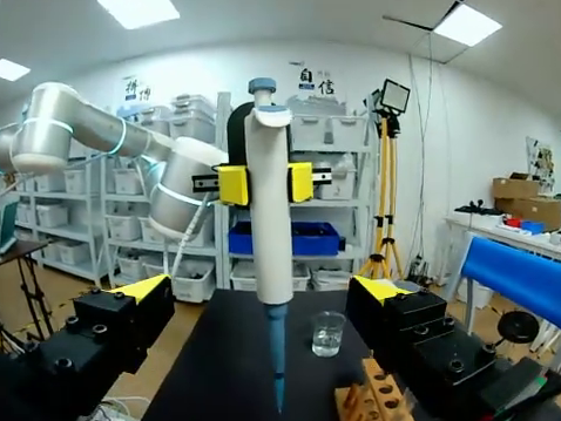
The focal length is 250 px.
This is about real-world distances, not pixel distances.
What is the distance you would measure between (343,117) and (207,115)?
1.140 metres

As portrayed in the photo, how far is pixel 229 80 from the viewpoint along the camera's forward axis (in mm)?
2258

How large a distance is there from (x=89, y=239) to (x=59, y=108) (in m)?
2.199

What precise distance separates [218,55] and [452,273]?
274.4 centimetres

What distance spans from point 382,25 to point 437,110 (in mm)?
1186

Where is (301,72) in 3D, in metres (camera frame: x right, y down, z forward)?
(0.232, -1.411, 2.255)

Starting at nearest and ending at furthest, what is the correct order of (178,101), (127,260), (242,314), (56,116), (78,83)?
(56,116), (242,314), (178,101), (127,260), (78,83)

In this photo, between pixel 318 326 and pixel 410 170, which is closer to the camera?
pixel 318 326

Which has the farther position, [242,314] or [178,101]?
[178,101]

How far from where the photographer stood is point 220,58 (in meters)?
2.226

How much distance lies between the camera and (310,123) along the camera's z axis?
1.809 metres

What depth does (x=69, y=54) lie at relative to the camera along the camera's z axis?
5.509 feet

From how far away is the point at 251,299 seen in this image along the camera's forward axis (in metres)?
0.712

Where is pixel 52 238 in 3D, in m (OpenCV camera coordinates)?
(-2.830, 0.431, 2.100)

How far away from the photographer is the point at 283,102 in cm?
229.0

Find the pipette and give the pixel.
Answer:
[269, 212]

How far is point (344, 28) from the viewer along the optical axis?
6.324 feet

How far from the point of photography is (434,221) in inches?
95.95

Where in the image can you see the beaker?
(328, 333)
